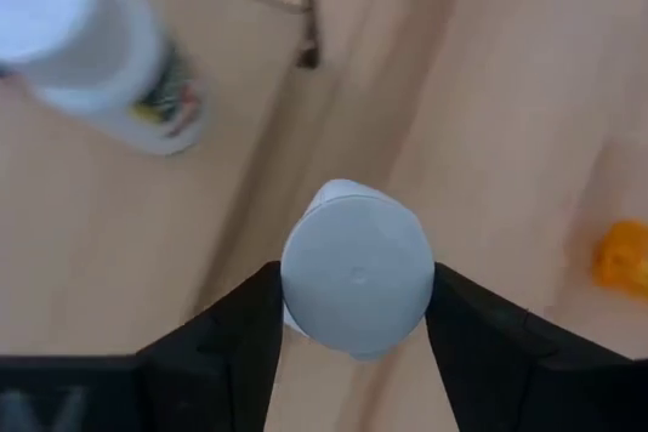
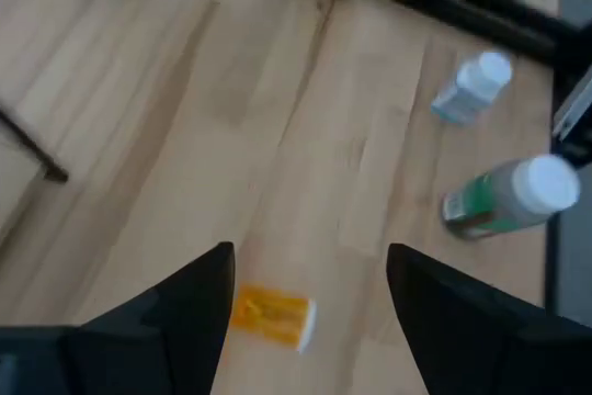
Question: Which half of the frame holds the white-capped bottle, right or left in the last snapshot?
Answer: right

